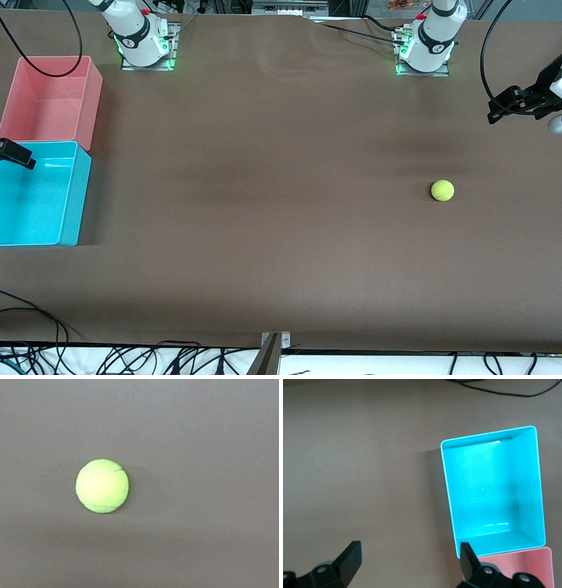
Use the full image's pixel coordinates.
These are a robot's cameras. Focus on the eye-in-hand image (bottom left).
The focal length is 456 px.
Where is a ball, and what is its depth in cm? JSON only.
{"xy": [100, 486], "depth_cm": 54.9}
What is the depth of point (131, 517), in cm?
60.8
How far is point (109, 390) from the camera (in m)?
0.578
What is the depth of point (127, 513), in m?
0.607
